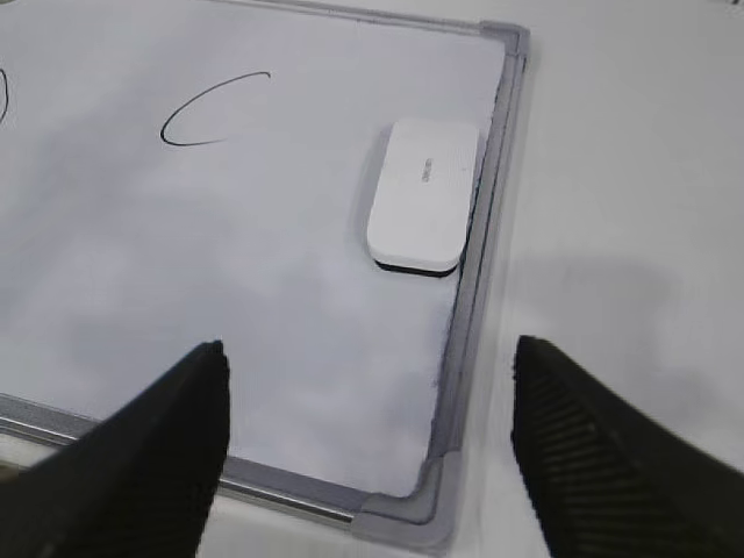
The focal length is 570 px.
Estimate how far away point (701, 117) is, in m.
0.464
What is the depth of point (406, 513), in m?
0.272
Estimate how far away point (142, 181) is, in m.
0.419
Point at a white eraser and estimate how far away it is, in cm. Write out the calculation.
Pixel: (416, 229)
Edge pixels: (377, 189), (469, 202)
Size in pixels = √((469 - 377)² + (202 - 189)²) = 93 px
Actual size ≈ 6.2 cm
Distance = focal length · actual size / size in pixels = 570 · 6.2 / 93 = 38.0 cm
